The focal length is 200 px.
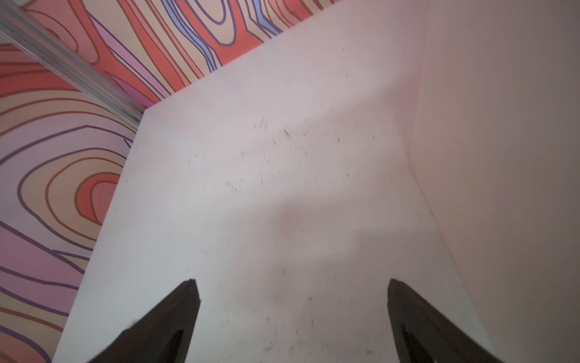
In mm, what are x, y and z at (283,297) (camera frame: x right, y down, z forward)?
(-6, 87, 158)

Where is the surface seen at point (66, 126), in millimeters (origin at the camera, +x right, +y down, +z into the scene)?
(-389, -83, 349)

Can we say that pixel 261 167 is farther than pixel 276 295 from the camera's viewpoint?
Yes

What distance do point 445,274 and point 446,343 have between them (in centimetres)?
8.1

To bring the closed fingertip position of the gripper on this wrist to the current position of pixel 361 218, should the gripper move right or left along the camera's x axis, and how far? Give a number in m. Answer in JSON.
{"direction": "right", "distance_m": 0.055}

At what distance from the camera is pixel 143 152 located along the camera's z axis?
35.0cm

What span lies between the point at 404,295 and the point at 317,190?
0.364 ft

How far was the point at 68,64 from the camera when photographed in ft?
1.17

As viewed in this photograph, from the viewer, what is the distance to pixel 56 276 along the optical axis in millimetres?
289

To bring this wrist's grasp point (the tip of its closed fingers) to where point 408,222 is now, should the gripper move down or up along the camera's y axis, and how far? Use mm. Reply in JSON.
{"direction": "up", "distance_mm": 21}

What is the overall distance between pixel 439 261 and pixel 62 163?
20.26 inches

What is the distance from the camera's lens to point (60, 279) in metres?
0.29

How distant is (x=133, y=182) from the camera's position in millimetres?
321

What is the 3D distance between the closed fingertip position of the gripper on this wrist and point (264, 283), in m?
0.08

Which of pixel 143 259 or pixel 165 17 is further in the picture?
pixel 165 17

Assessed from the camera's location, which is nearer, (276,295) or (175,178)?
(276,295)

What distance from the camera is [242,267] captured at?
0.600 feet

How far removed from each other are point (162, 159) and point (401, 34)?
1.182 ft

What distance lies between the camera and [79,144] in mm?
359

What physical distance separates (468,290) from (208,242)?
21.0cm

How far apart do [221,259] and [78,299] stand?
0.22 metres

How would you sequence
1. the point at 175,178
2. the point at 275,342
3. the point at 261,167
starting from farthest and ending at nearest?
1. the point at 175,178
2. the point at 261,167
3. the point at 275,342

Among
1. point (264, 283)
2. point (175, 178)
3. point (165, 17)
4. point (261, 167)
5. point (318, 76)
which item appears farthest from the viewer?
point (165, 17)

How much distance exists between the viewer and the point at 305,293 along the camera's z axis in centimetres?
15.3

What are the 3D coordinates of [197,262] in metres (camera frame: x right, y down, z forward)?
(-0.095, 0.080, 0.205)

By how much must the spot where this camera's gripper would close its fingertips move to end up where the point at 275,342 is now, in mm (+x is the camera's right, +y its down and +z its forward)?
(-12, 61, 51)

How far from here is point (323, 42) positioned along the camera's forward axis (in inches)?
11.16
